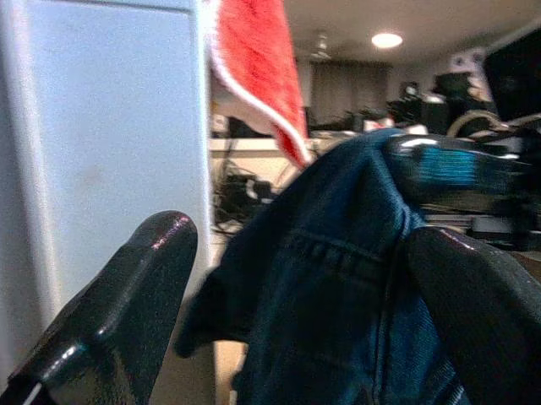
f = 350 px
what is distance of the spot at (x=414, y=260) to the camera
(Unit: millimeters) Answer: Close to 96 millimeters.
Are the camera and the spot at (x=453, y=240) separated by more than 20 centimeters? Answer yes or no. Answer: no
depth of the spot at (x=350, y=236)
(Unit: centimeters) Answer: Somewhere near 11 centimeters.
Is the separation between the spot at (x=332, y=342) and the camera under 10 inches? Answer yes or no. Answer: yes
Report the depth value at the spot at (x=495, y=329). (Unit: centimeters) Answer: Looks like 7 centimeters.
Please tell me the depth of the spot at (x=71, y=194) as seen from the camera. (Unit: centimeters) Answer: The depth is 29 centimeters.
